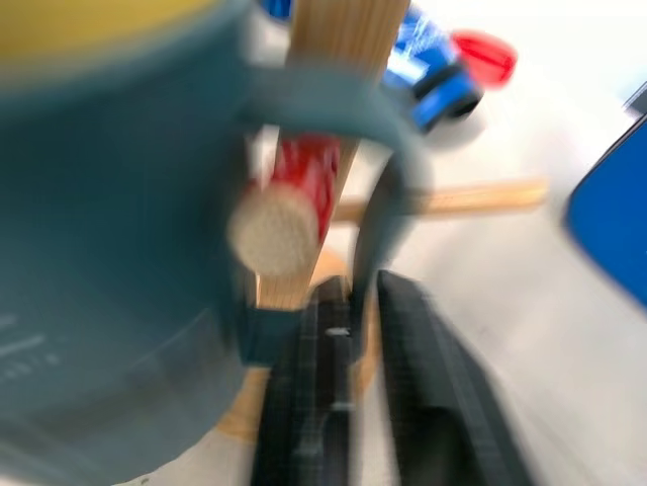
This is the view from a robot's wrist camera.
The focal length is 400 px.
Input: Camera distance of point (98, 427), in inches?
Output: That's 3.1 inches.
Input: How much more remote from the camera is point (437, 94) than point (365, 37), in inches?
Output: Around 8.1 inches, I think.
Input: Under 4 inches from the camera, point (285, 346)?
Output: yes
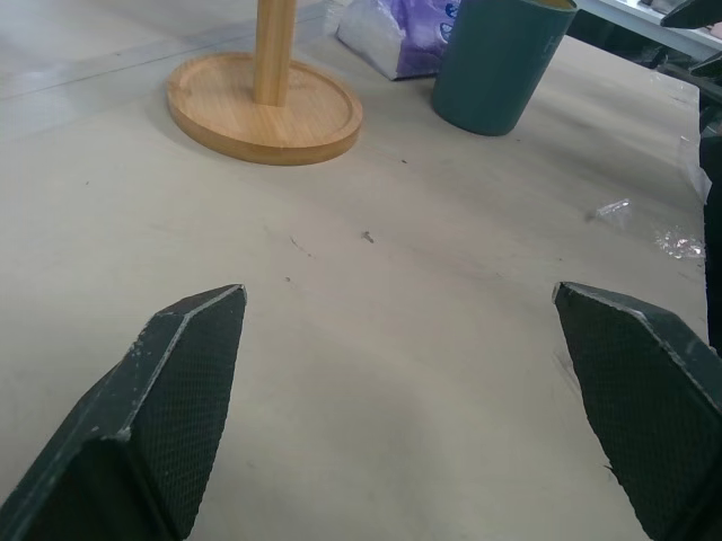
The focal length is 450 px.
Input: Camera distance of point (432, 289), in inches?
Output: That's 7.8 inches.
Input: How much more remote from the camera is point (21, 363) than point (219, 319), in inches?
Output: Around 1.7 inches, I think.
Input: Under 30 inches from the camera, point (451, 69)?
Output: yes
